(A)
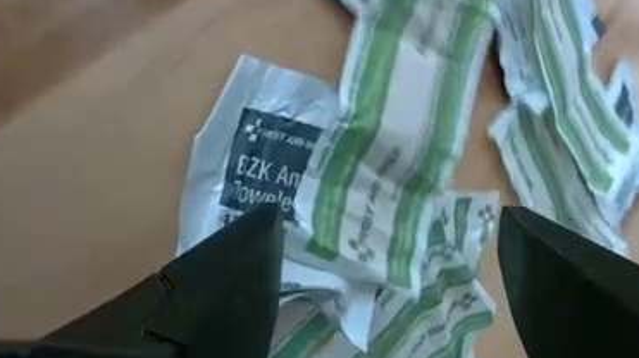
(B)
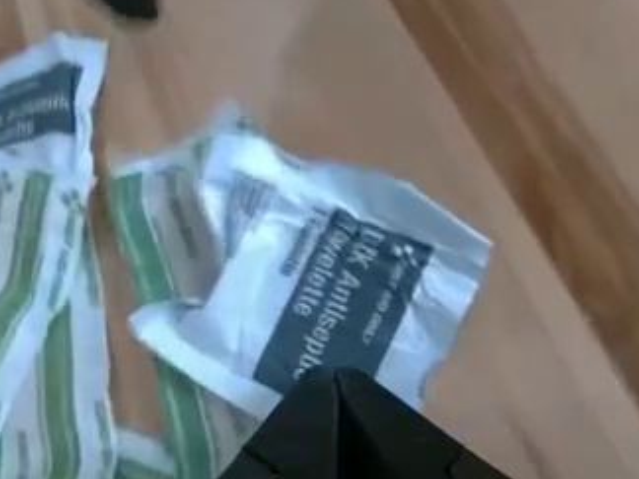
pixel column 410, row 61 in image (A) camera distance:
12 cm
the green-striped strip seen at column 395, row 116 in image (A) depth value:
12 cm
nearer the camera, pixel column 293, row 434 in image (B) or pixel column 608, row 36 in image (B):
Pixel column 293, row 434 in image (B)
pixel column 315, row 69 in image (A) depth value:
12 cm
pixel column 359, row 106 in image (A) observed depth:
12 cm
